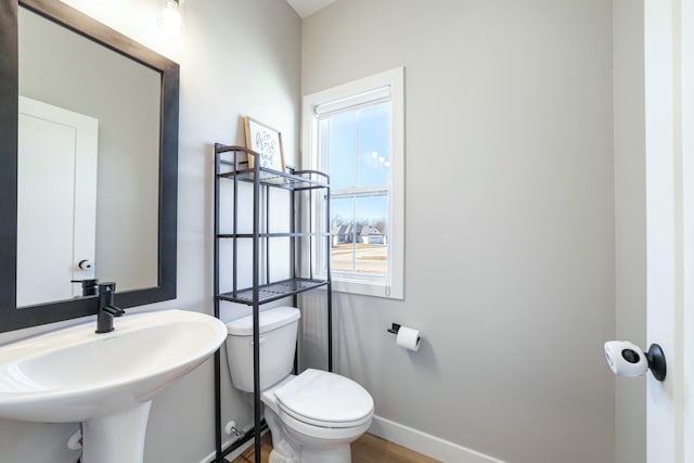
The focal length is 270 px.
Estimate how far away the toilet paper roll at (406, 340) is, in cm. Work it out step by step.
Opposite edges: (396, 335), (420, 342)
Actual size: about 13.3 cm
Apparent size = sqrt((420 - 396)^2 + (342 - 335)^2) = 25 px
Distance from the camera = focal length * actual size / apparent size = 270 * 13.3 / 25 = 143.6 cm
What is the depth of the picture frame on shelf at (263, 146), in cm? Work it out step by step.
Opposite edges: (247, 115), (252, 167)
Actual size: about 30.7 cm
Apparent size = sqrt((252 - 247)^2 + (167 - 115)^2) = 52 px
Distance from the camera = focal length * actual size / apparent size = 270 * 30.7 / 52 = 159.4 cm
